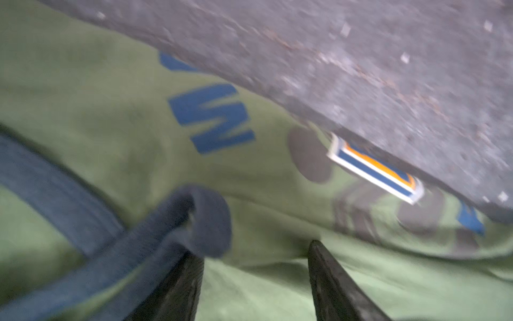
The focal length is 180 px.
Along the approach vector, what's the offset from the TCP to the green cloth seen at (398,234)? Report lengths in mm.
14

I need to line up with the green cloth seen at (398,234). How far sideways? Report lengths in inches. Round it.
3 to the right

